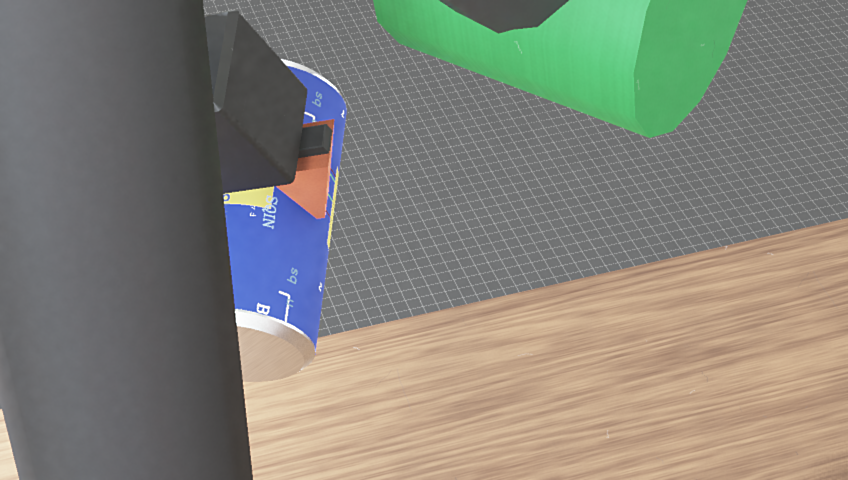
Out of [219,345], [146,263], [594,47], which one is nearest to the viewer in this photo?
[146,263]

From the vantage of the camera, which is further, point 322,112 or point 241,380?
point 322,112

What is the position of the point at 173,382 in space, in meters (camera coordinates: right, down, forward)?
(-0.057, 0.032, 0.372)

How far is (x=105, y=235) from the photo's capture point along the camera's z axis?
33.8 centimetres

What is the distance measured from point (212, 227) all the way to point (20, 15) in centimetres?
7.7

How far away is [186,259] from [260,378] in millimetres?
325

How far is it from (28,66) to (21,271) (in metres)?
0.054

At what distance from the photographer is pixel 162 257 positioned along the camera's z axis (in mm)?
349

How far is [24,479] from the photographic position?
406 mm

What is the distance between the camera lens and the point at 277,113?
23.71 inches

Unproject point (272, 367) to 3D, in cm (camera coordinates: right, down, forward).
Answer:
(-6.1, 5.1, 66.5)

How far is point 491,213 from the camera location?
6.456ft

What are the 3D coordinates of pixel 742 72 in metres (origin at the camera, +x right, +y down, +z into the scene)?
(0.425, -0.223, 2.196)

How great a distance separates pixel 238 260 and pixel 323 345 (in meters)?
0.245

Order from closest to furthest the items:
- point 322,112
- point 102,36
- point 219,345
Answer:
point 102,36
point 219,345
point 322,112

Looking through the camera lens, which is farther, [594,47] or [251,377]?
[251,377]

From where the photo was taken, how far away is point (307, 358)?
2.153 ft

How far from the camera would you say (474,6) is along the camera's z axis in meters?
0.421

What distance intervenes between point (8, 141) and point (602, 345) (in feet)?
1.933

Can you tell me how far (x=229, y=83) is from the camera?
0.573m

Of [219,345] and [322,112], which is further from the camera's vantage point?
[322,112]

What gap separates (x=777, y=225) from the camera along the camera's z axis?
195.4cm

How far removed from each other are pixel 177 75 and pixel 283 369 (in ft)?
1.143
